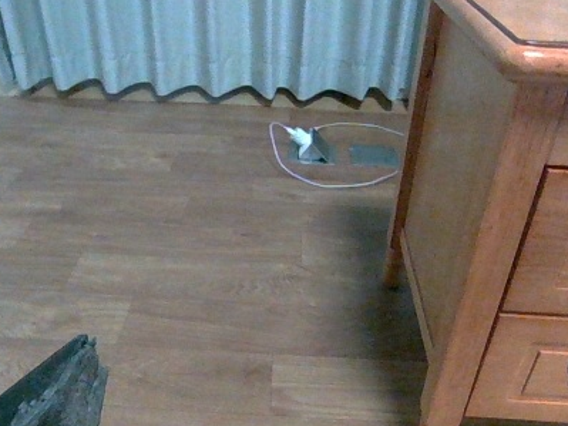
Is the separation between point x=350, y=197 and the camera under 0.62 m? Return a boolean.
Answer:
False
How much is the distance from point x=29, y=389 to point x=57, y=279? Tell me briefly.
Answer:
Straight line: 0.98 m.
Does point x=29, y=389 lie farther from the camera than point x=386, y=46? Return a boolean.
Answer:
False
From the camera, how far is point x=140, y=271? Tell me briefly.
Answer:
Maybe 1.02 m.
